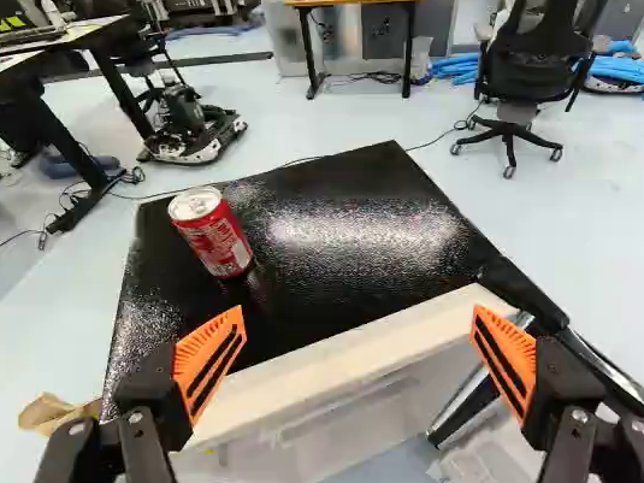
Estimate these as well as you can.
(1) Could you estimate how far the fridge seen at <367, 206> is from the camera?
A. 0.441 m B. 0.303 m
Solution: A
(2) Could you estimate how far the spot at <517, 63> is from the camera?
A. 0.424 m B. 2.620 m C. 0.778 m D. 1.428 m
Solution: D
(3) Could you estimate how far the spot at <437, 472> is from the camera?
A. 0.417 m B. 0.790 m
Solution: B
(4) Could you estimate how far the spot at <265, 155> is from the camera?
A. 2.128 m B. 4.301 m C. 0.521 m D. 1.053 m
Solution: A
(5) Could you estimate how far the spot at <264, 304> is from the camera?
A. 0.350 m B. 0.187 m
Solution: A
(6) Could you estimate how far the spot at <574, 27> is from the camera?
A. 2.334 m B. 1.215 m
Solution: B
